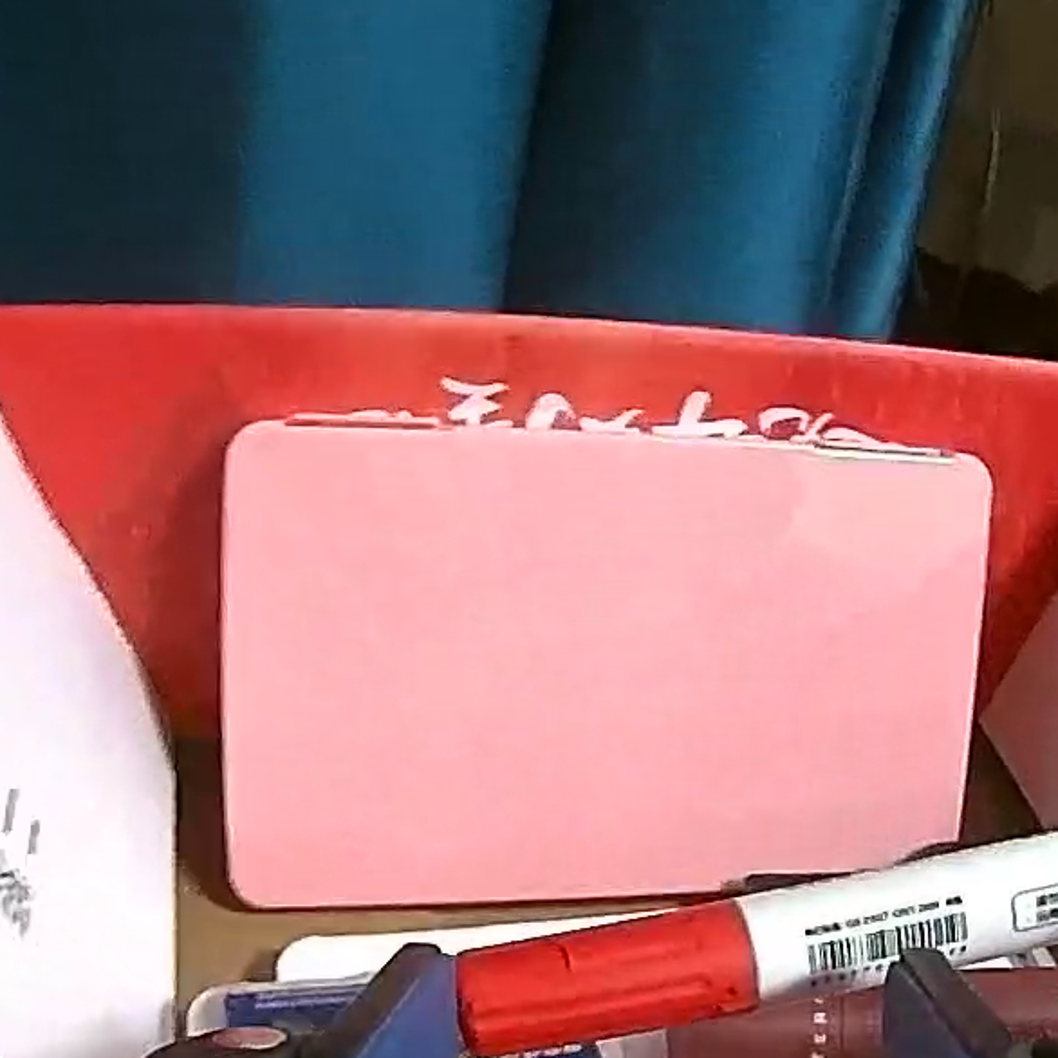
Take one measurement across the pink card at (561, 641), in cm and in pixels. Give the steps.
Real size ≈ 18.1 cm
Endpoints: (219, 646), (983, 636)
Size in the image = √((983 - 219)² + (646 - 636)²) = 764 px
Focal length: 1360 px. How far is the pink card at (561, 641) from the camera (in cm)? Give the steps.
Depth = focal length · real size / size in the image = 1360 · 18.1 / 764 = 32.2 cm
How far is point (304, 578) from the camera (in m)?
0.280
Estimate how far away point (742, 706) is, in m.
0.314
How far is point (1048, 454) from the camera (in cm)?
34.4
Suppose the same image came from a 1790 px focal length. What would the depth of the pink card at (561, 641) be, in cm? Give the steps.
Depth = focal length · real size / size in the image = 1790 · 18.1 / 764 = 42.4 cm
